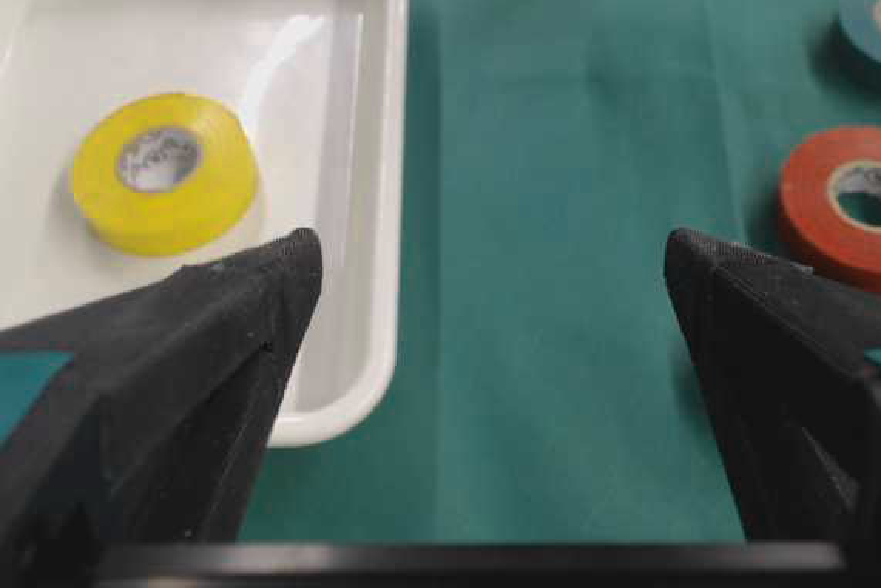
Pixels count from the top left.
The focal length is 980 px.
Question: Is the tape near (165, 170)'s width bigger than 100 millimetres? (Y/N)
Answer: N.

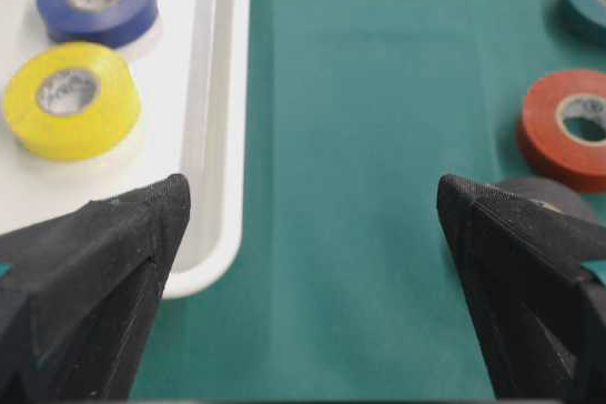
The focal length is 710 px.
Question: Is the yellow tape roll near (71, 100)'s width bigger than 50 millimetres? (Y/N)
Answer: Y.

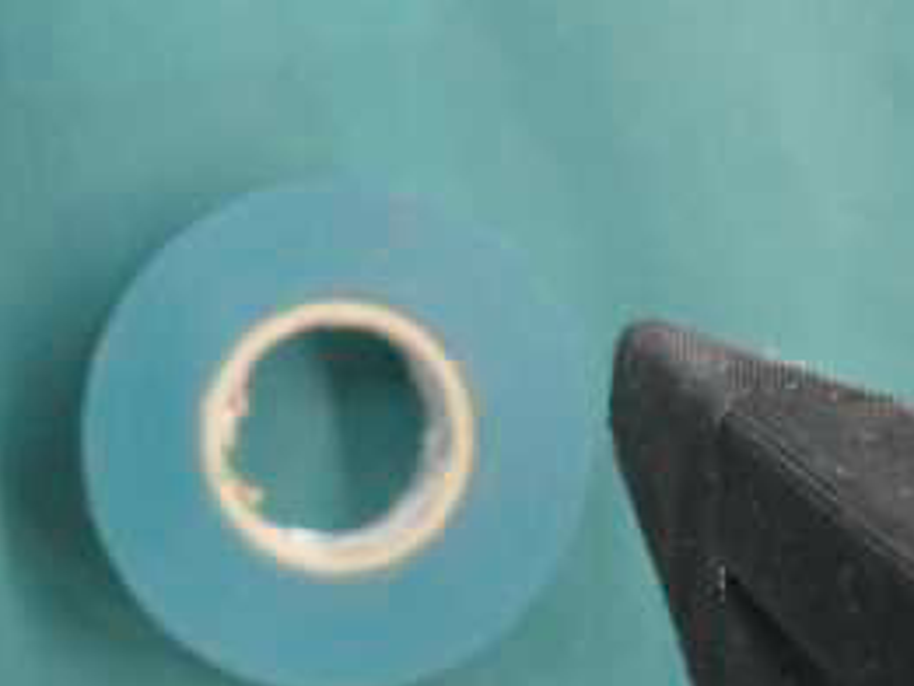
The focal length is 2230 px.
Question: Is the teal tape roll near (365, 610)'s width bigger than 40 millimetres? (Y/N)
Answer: Y.

